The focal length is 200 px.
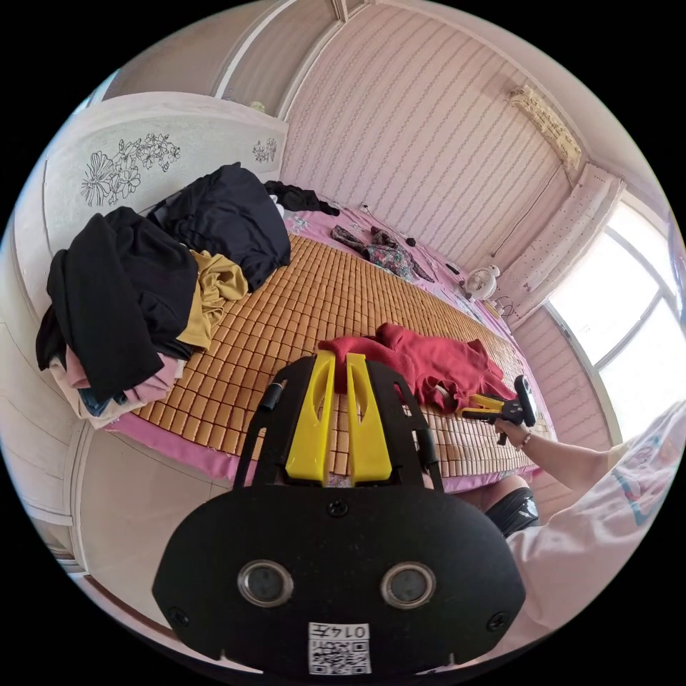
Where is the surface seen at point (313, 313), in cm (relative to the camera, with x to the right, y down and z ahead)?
(-9.6, -10.9, 58.0)

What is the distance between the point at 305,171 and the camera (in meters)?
1.46

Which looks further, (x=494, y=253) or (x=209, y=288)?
(x=494, y=253)

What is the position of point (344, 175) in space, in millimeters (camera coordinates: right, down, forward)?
(-14, -1670, 1495)

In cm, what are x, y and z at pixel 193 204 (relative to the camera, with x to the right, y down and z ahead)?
(-41.0, -39.0, 35.7)

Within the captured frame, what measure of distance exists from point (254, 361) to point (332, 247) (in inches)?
28.86

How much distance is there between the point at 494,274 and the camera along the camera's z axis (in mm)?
1253

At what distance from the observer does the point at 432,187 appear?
1.49 meters

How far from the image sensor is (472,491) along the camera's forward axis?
518 millimetres

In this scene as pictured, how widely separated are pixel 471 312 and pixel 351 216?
3.955 ft

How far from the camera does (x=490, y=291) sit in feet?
4.16

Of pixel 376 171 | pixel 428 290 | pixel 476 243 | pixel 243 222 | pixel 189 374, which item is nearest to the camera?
pixel 189 374

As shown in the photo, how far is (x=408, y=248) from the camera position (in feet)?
4.95

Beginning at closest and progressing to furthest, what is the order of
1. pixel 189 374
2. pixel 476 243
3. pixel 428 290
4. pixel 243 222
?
1. pixel 189 374
2. pixel 243 222
3. pixel 428 290
4. pixel 476 243

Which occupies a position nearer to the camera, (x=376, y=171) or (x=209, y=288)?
(x=209, y=288)

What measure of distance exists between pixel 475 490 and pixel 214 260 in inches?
42.65

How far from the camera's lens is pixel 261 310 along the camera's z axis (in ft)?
1.66

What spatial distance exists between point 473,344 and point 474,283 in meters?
0.94

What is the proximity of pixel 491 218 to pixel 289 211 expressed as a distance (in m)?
2.14

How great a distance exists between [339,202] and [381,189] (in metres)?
0.45

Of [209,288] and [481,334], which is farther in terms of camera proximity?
[481,334]

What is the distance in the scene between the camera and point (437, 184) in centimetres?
145.5

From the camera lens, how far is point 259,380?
1.287ft
